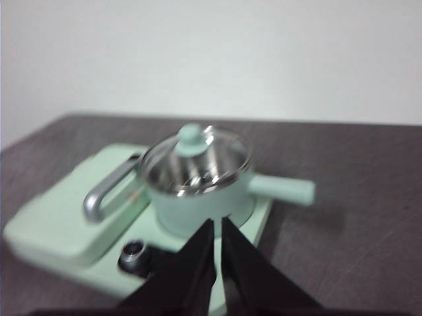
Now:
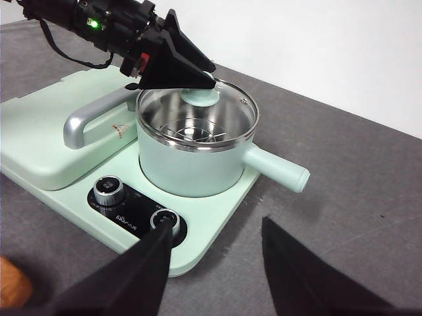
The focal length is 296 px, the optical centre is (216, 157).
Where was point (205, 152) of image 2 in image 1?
[212, 192]
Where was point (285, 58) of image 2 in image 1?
[267, 93]
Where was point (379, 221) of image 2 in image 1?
[405, 213]
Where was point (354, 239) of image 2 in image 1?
[385, 238]
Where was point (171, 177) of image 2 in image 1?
[189, 225]
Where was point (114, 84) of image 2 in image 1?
[119, 160]
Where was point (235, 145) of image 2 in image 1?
[236, 178]
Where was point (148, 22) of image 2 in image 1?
moved
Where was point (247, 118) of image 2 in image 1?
[241, 153]
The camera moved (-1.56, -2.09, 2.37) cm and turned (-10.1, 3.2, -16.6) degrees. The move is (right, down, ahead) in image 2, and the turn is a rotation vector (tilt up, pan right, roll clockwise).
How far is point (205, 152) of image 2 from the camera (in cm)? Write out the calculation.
Same point in image 1: (212, 192)
Lens distortion: small
Without the rotation = (212, 192) rotated by (10.1, -3.2, 16.6) degrees = (193, 135)
Shift in y = 135 - 152 = -17 px
Pixels from centre = 135 - 157 = -22 px
Depth = (focal length × move down - pixels from centre × move ahead) / shift = (296 × (-2.09) - (-22) × 2.37) / (-17) = (-618.64 - (-52.14)) / (-17) = -566.5 / (-17) = 33.3 cm
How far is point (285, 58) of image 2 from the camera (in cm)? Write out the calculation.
Same point in image 1: (267, 93)
Lens distortion: small
Without the rotation = (267, 93) rotated by (10.1, -3.2, 16.6) degrees = (277, 53)
Shift in x = 277 - 285 = -8 px, too small to triangulate
Depth ≈ 72.6 cm
